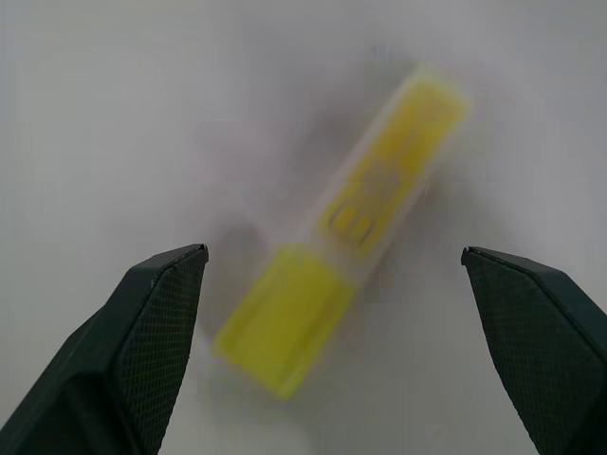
delta depth the spot at x=356, y=154 vs the spot at x=538, y=376?
50 mm farther.
delta depth the spot at x=352, y=96 vs the spot at x=175, y=335?
53 mm farther.
Is the spot at x=431, y=190 less than 80 mm from the camera?
no
Distance of the spot at x=378, y=211 from the lens?
Approximately 111 mm.
how about the spot at x=350, y=289, is it farther than 200 mm from the camera
no
what is distance between the spot at x=352, y=96 and the spot at x=378, y=211
Looks like 46 mm.
